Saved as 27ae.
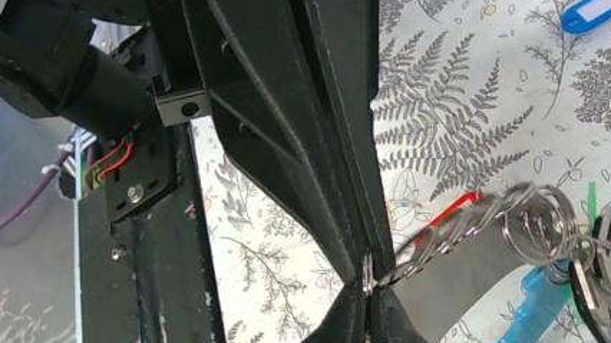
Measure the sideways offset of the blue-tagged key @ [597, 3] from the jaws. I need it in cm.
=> right: 12.7
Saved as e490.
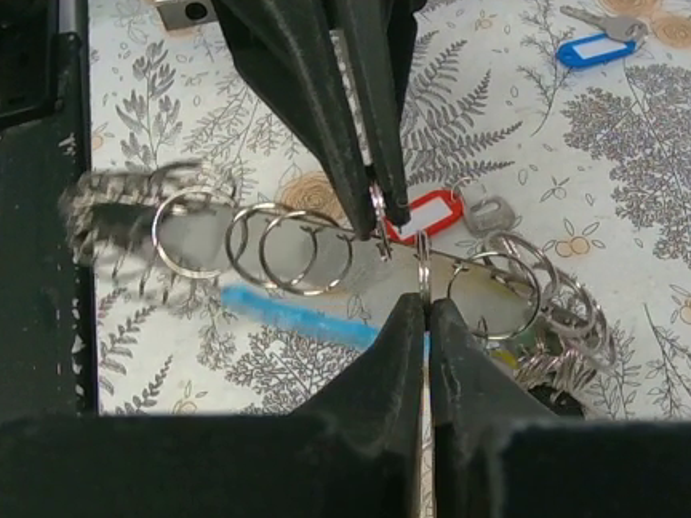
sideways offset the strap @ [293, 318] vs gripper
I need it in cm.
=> left: 6.3
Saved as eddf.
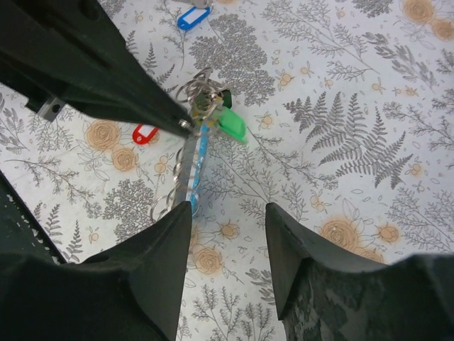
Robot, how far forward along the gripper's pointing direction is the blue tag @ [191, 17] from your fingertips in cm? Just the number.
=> 28.9
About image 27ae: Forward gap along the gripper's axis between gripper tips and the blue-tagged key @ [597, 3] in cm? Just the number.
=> 21.8
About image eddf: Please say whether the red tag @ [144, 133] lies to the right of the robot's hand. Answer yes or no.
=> No.
